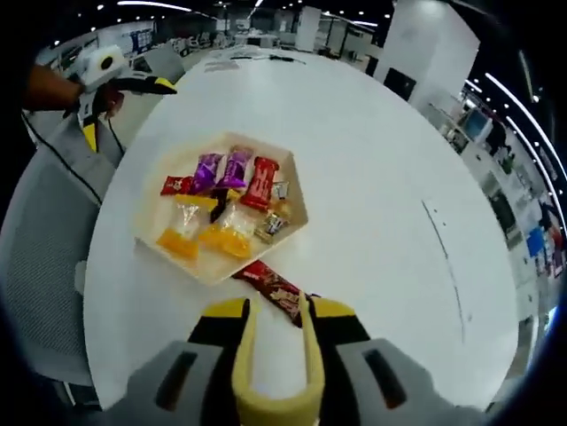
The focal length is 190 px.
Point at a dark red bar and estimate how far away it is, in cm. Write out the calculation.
Location: (273, 286)
Opposite edges: (268, 299), (284, 278)
Size in the image = sqrt((284 - 268)^2 + (299 - 278)^2) = 26 px
Real size: about 2.5 cm
Distance from the camera = focal length * real size / size in the image = 190 * 2.5 / 26 = 18.3 cm
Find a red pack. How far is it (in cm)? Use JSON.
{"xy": [260, 182], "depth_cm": 22.4}
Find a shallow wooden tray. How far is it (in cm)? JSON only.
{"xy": [297, 206], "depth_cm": 21.0}
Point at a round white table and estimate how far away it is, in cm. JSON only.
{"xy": [390, 177], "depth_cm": 30.6}
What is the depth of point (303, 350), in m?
0.150
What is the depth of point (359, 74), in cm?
91.2
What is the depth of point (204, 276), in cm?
15.7
